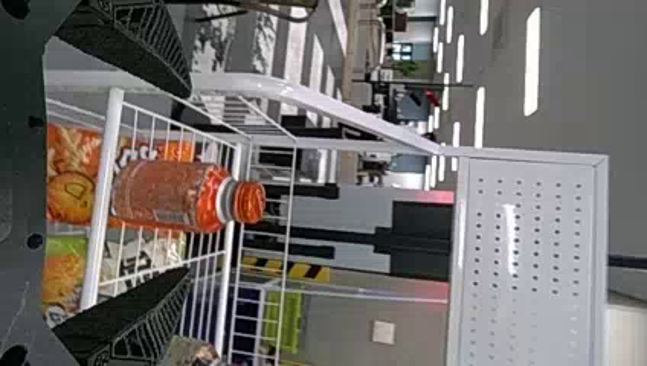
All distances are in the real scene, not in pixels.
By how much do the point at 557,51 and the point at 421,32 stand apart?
7.29 metres

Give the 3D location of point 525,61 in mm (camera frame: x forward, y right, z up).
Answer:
(4053, 2500, 1486)

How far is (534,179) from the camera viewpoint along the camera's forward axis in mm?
452

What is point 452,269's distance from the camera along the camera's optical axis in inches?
18.18

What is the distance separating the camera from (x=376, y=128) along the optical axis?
365 mm

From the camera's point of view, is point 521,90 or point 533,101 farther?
point 521,90

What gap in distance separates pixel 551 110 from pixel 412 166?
21.068ft

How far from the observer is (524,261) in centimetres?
44.6

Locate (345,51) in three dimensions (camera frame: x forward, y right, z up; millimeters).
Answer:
(6527, 434, 2587)

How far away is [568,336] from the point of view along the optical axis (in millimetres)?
430

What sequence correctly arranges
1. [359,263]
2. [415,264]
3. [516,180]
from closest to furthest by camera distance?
[516,180] < [415,264] < [359,263]

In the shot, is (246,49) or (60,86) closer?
(60,86)

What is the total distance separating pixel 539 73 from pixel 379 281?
3.16 m

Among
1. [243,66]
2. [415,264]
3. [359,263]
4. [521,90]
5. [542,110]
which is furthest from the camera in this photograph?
[521,90]

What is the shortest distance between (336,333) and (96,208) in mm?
2062

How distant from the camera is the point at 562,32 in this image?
10.693 feet

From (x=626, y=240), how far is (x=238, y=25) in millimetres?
2995

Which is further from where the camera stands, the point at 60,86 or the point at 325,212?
the point at 325,212

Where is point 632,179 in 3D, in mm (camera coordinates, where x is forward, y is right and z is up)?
(2141, 2020, 16)

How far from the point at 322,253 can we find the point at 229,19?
168.8cm

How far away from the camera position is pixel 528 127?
3.80 metres

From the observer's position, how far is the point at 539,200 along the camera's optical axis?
1.472 ft

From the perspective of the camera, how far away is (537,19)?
380.4 centimetres
